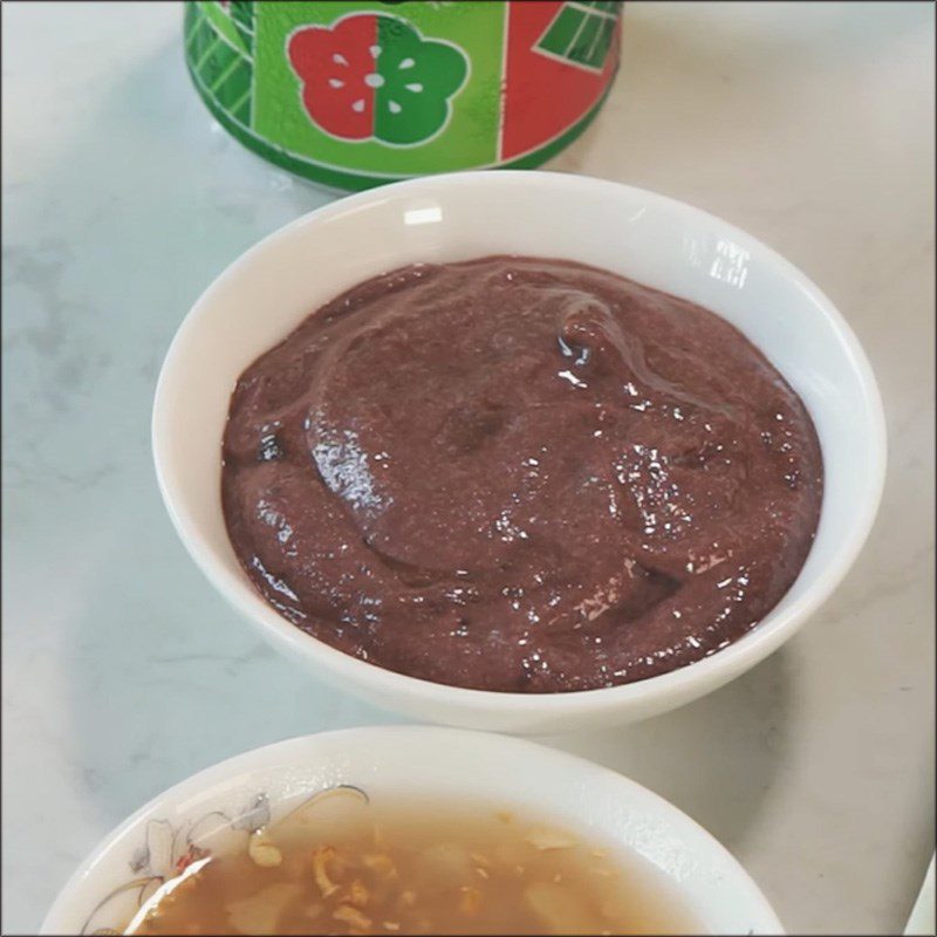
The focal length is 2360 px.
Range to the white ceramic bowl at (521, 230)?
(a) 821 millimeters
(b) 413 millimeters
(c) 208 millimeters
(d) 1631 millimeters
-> b
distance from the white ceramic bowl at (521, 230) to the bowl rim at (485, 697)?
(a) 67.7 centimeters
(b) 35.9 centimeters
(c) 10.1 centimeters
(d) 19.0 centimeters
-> c
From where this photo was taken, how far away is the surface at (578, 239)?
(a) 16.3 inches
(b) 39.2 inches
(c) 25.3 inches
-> a
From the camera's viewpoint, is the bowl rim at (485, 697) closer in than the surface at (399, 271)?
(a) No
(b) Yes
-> b
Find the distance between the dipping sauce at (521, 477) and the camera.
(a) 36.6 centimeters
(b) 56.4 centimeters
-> a
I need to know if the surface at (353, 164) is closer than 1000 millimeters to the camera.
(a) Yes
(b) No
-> a
